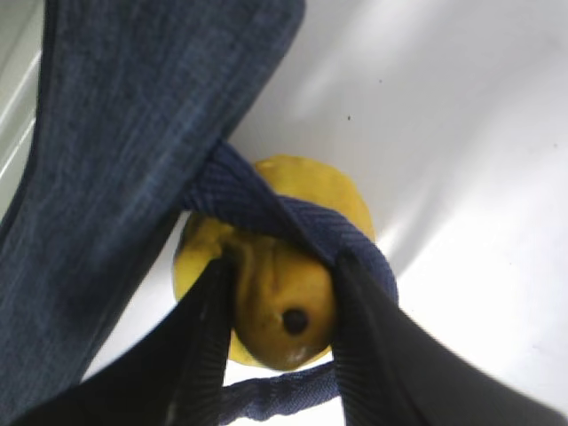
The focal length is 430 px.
Q: Is the gap between the camera and the surface at column 360, row 269 smaller than 2.4 inches?
A: No.
Q: Say the depth of the surface at column 373, row 175.
A: 7.3 inches.
Q: quick check: the surface at column 364, row 326 or the surface at column 352, row 172 closer to cam?
A: The surface at column 364, row 326.
Q: Checking: how far is the surface at column 449, row 61 from my camera right now?
A: 6.7 inches.
Q: Could you estimate how far the surface at column 514, row 192 is from the camera?
A: 7.0 inches.
Q: The surface at column 325, row 102 — depth?
A: 7.2 inches.
Q: Distance, the surface at column 449, row 61 to the surface at column 360, row 269?
A: 4.1 inches.
Q: I want to know how far the surface at column 352, row 172 is from the surface at column 364, row 326.
A: 4.3 inches.
